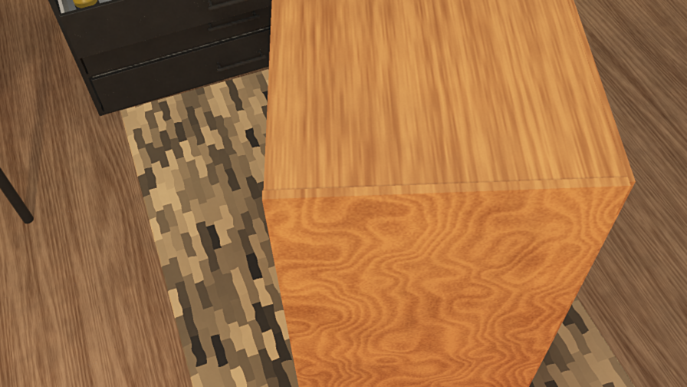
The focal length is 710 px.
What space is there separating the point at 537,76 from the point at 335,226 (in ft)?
0.506

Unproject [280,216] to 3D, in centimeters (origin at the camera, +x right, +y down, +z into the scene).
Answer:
(-3.5, 1.3, 39.3)

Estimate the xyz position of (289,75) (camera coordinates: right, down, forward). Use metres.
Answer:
(-0.033, -0.072, 0.434)

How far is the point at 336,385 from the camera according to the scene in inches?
23.69

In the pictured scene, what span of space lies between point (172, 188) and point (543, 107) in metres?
0.738

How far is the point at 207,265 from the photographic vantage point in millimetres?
973

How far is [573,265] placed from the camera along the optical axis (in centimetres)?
44.7

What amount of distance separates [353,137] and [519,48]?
0.126 m

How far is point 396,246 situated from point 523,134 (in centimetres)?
9.8

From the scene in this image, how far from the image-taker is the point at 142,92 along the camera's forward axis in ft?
6.862

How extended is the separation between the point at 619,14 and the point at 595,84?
6.948 ft

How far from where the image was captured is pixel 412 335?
1.720 ft

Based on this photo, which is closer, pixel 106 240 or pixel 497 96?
pixel 497 96

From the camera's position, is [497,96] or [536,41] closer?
[497,96]

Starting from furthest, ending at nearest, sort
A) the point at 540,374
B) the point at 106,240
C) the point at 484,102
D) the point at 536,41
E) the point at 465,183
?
1. the point at 106,240
2. the point at 540,374
3. the point at 536,41
4. the point at 484,102
5. the point at 465,183

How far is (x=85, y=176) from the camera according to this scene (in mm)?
1982

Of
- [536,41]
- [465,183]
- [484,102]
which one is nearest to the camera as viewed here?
[465,183]

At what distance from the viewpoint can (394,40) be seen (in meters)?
0.451

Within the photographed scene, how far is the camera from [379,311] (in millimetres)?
491

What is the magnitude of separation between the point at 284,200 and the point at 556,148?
15.5 centimetres

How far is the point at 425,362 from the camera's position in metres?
0.567

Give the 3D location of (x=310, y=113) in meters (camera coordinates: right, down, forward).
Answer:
(-0.019, -0.047, 0.416)
